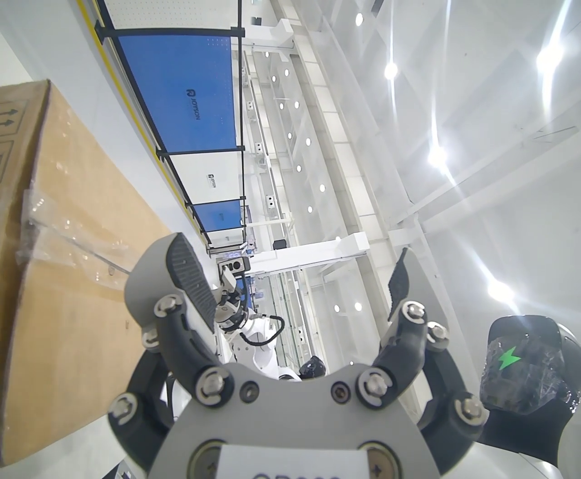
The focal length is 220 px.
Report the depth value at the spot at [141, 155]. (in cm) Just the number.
235.2
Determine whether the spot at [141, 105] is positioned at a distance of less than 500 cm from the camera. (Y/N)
Y.
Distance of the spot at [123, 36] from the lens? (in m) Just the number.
1.644
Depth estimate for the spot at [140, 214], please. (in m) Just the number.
0.283
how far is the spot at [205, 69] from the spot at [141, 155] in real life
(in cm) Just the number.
115.1
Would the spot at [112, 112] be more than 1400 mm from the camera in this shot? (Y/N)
Y.
